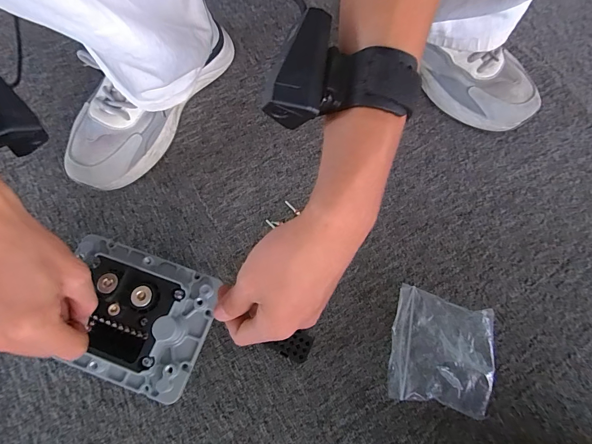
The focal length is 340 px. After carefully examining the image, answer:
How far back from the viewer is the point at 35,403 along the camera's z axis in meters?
0.328

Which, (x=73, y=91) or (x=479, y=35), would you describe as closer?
(x=479, y=35)

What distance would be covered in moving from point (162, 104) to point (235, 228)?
14.9 centimetres

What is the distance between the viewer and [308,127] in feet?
1.425

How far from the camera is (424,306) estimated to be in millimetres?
343

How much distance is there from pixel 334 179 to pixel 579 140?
41.5cm

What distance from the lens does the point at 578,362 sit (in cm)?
34.0

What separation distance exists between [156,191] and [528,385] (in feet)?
1.480

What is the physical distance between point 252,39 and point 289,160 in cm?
20.7

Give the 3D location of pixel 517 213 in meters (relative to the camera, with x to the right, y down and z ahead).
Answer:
(0.260, -0.010, 0.396)

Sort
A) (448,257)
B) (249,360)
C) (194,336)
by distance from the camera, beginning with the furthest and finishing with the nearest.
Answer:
(448,257)
(249,360)
(194,336)

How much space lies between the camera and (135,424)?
1.057 feet

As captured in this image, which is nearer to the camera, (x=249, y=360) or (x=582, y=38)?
(x=249, y=360)

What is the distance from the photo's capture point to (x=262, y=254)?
21.6 cm

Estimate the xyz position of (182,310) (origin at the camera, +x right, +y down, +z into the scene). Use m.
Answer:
(-0.107, 0.084, 0.317)

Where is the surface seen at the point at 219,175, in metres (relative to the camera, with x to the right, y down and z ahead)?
(-0.093, -0.057, 0.412)

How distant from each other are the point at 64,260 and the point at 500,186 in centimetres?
45.4

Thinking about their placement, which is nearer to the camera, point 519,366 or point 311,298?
point 311,298

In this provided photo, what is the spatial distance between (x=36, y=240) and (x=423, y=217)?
36.9 cm

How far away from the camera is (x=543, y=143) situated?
43.0 centimetres

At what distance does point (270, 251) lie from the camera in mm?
214

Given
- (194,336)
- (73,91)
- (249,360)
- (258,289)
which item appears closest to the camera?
(258,289)

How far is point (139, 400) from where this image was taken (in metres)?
0.329
